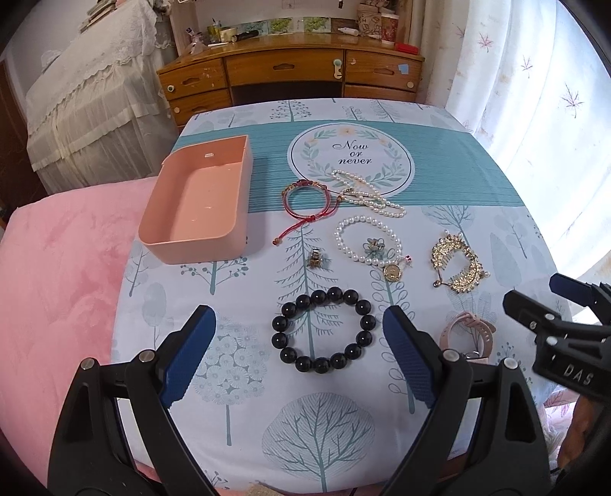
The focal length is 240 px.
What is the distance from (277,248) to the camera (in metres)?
0.262

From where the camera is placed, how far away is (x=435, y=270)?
0.236m

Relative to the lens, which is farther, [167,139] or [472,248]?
[167,139]

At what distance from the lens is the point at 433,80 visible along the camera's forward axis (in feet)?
2.209

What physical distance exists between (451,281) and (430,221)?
8.6cm

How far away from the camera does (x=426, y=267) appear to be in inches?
9.41

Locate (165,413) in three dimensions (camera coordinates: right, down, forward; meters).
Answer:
(-0.037, 0.048, 0.044)

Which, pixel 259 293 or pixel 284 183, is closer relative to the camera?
pixel 259 293

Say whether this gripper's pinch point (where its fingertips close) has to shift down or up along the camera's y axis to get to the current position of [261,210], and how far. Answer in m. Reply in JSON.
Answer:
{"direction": "up", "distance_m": 0.073}

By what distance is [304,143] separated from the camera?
1.223 ft

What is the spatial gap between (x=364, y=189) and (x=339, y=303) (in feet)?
0.541

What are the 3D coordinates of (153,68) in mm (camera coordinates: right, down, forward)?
(-754, -888, 786)

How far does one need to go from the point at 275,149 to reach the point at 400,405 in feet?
1.270

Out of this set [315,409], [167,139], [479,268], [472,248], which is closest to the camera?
[315,409]

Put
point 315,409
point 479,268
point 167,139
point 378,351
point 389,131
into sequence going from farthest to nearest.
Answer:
point 167,139, point 389,131, point 479,268, point 378,351, point 315,409

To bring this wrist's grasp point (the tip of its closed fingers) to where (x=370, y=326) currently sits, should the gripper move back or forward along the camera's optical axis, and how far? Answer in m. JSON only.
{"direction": "forward", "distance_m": 0.069}

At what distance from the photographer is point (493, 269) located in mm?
229

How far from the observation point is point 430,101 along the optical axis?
0.735 metres

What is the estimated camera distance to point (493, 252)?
0.794 feet

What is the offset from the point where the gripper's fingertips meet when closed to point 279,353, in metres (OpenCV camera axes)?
(-0.018, 0.071, 0.069)

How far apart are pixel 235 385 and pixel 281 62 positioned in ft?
3.429

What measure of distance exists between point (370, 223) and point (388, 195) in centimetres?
6.0

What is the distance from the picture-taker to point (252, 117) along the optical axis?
0.441 m

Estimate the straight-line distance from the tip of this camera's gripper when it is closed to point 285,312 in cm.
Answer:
8.7

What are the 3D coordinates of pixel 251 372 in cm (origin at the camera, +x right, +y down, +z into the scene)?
(-4.5, 12.3, 19.0)

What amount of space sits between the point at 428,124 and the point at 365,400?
1.735ft

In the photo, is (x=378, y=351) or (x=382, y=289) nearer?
(x=378, y=351)
